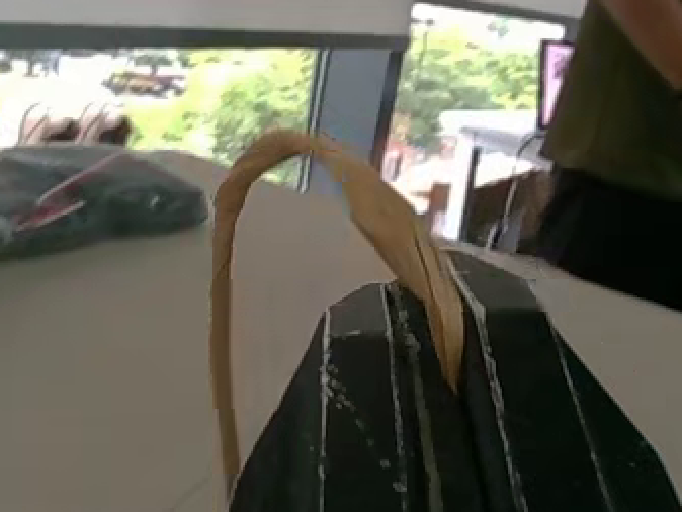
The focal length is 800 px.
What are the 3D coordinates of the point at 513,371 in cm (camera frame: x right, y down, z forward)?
(1.5, 1.0, 6.9)

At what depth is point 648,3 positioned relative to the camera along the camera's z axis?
90.7 centimetres

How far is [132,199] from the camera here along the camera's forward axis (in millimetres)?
616

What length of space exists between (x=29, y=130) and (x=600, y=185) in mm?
797

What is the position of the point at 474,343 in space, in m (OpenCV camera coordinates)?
(0.012, 0.008, 0.072)

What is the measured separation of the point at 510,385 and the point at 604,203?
41.16 inches

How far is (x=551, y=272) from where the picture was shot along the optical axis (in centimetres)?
75.0

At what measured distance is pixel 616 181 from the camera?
1032 mm

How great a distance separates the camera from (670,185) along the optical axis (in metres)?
1.016

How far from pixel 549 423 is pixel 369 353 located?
17 mm

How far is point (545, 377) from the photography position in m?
0.069

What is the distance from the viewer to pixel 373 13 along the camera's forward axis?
1441mm

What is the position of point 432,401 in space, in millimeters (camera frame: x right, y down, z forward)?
(8, 12, 68)

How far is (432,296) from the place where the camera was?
0.255ft

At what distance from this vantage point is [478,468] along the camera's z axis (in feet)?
0.208

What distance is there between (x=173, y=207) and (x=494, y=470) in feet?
1.981
